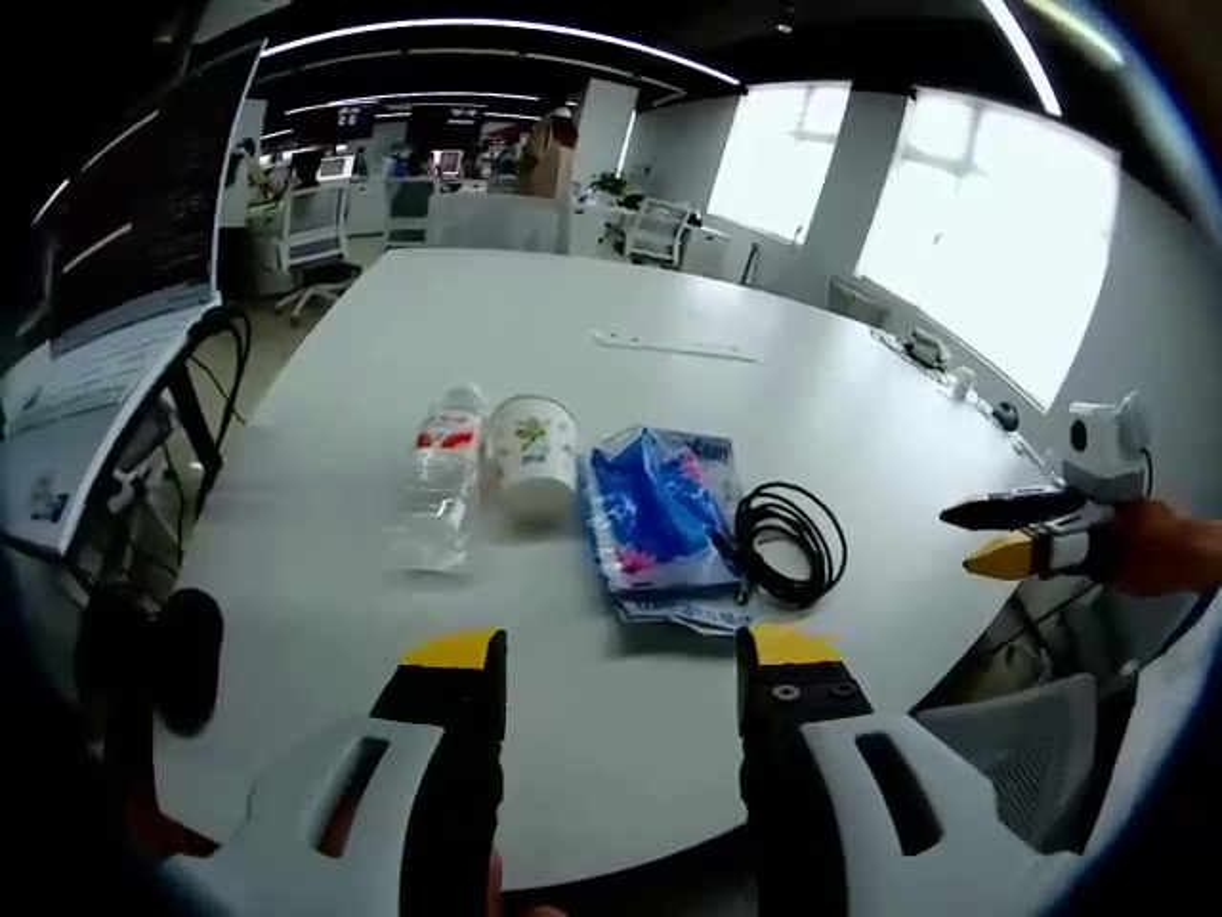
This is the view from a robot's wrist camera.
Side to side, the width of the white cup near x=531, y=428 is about 6.0 cm.
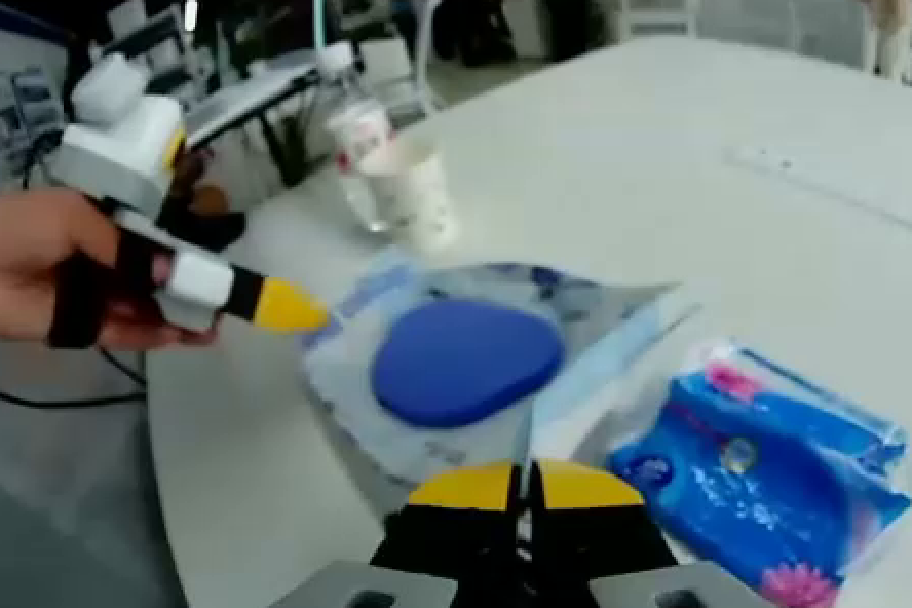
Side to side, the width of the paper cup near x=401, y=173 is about 5.7 cm.
